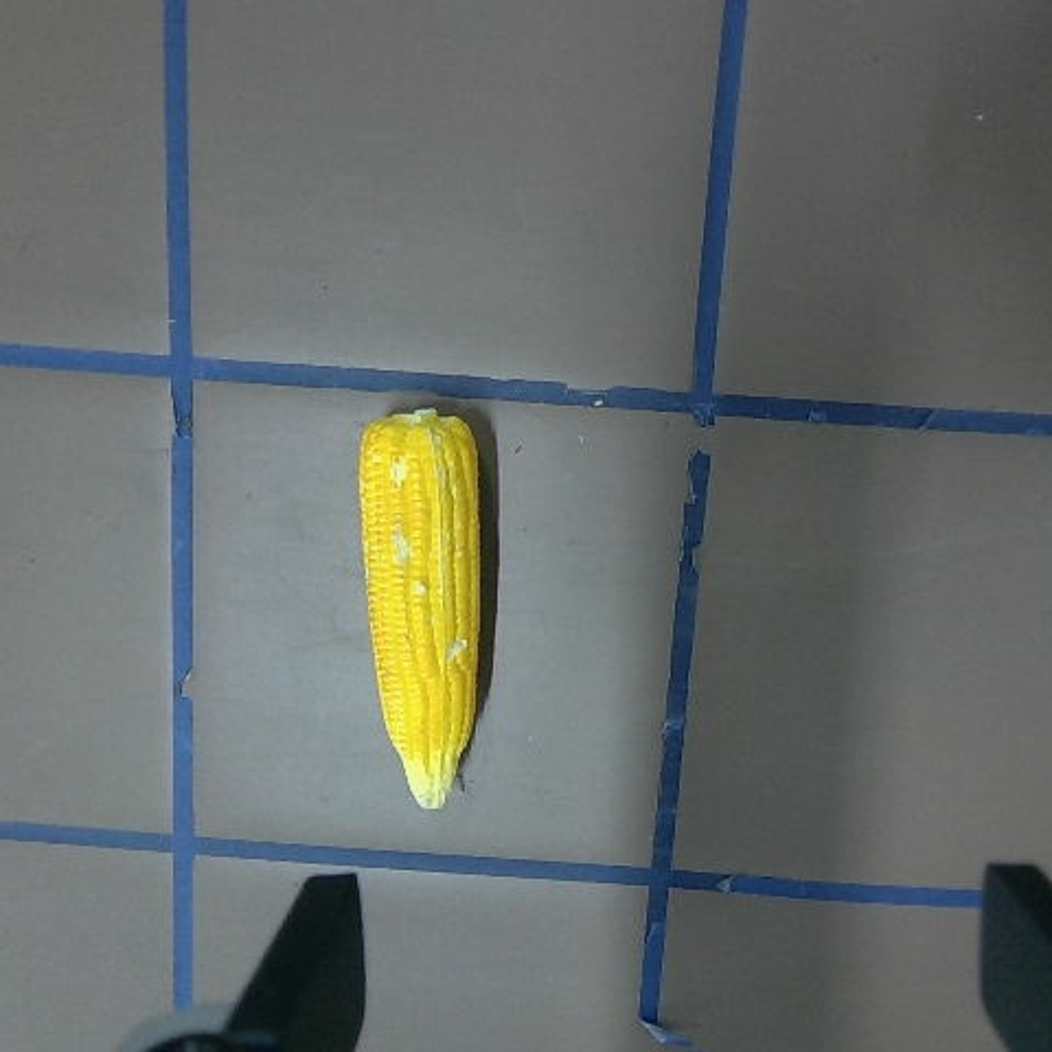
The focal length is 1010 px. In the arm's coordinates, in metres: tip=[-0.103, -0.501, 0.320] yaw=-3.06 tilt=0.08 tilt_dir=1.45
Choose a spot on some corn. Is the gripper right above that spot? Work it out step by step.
Corn: at (419, 527)
Where the gripper would land: (621, 528)
Gap right in the picture: about -0.085 m
Gap up in the picture: about 0.010 m
Picture right, in the arm's axes = (cos(yaw), sin(yaw)) = (cos(-3.06), sin(-3.06)) = (-0.997, -0.082)
Picture up, in the arm's axes = (-sin(yaw), cos(yaw)) = (0.082, -0.997)
Move = gap right * picture right + gap up * picture up = -0.085 * (-0.997, -0.082) + 0.010 * (0.082, -0.997) = (0.086, -0.003) m
New position = tip + move = (-0.103, -0.501) + (0.086, -0.003) = (-0.017, -0.504) m
Distance to move = sqrt(0.086^2 + (-0.003)^2) = 0.086 m
Lined up (within 0.02 m)? 0.086 >= 0.02, so no
